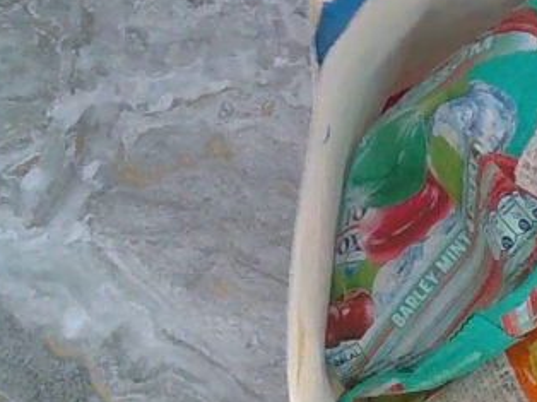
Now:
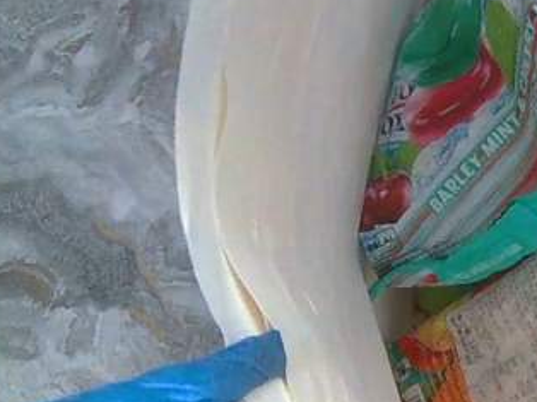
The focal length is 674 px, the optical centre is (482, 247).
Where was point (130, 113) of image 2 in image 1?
[80, 231]
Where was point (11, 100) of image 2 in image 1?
out of view
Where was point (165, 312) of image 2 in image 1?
out of view
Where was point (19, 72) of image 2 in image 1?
out of view
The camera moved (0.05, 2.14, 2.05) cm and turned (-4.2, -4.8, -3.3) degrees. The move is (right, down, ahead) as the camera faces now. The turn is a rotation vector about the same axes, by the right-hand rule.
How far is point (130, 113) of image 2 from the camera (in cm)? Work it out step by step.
In image 1: (80, 231)
Lens distortion: small
Corrected for the turn = (80, 231) rotated by (4.2, 4.8, 3.3) degrees = (154, 163)
Parallax in y = 163 − 113 = 50 px
Pixels from centre = 163 − 247 = -84 px
Depth = (focal length × move down − pixels from centre × move ahead) / parallax = (674 × 2.14 − (-84) × 2.05) / 50 = (1442.36 − (-172.2)) / 50 = 1614.56 / 50 = 32.3 cm
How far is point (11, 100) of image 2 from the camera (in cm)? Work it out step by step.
In image 1: out of view, so can't triangulate
Depth ≈ 30.7 cm
